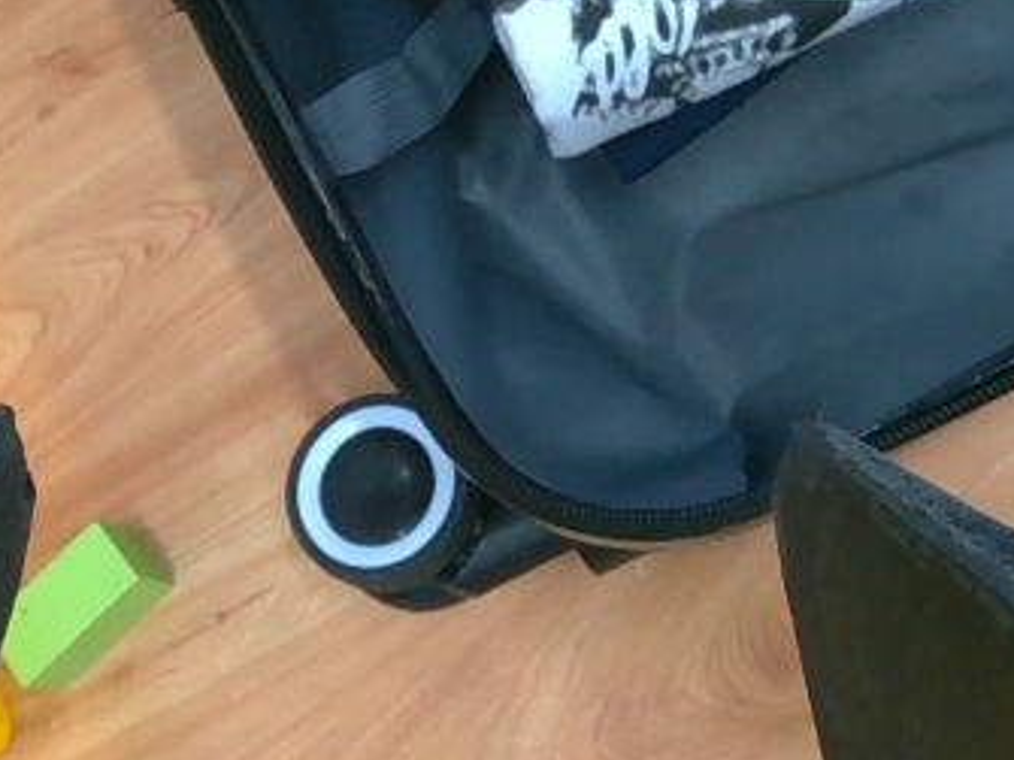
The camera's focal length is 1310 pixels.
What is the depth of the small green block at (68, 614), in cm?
39.0
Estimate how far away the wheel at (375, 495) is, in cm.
35.9
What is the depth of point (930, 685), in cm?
10.5
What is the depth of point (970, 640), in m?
0.099
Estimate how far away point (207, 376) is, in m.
0.435
